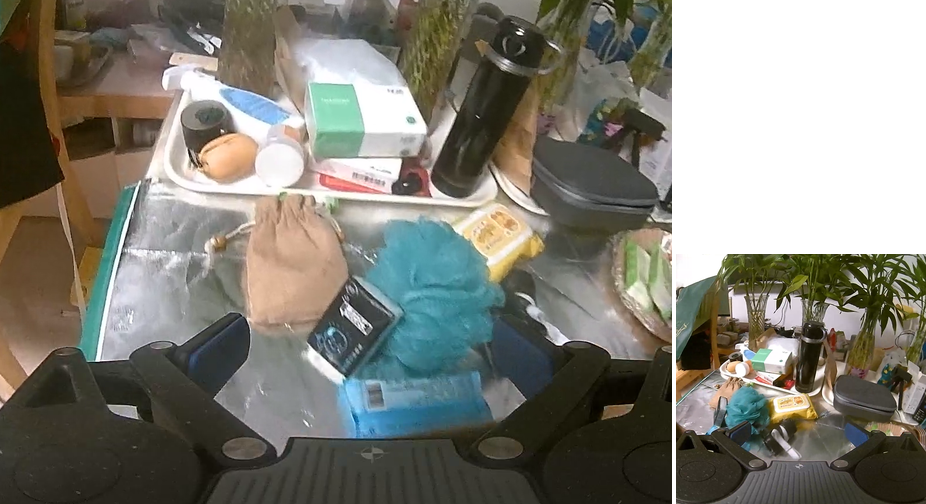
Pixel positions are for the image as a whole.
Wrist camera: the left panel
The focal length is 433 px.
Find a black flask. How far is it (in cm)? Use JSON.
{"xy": [483, 112], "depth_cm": 48.2}
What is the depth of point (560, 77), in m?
0.648
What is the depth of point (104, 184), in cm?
80.3
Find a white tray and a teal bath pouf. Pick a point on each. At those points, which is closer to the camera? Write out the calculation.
White tray: pixel (189, 176), depth ≈ 45.9 cm
Teal bath pouf: pixel (436, 293), depth ≈ 33.6 cm
Depths: 33.6 < 45.9
Closer: teal bath pouf
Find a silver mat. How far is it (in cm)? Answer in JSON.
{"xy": [171, 264], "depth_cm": 38.6}
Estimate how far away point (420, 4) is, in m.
0.537
